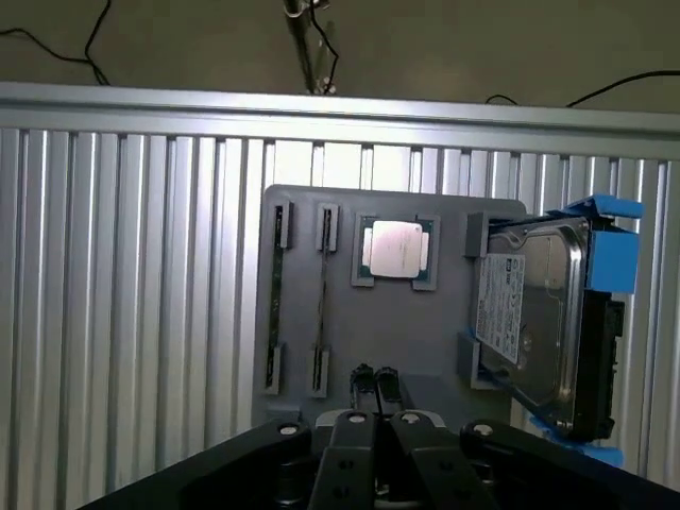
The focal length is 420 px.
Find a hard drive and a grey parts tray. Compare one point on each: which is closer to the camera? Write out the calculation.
Hard drive: at (546, 329), depth ≈ 19.9 cm
Grey parts tray: at (400, 321), depth ≈ 32.6 cm
Compare the depths: 19.9 < 32.6
Closer: hard drive
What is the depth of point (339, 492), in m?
0.07
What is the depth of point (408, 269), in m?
0.31
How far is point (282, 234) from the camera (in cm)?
30.8
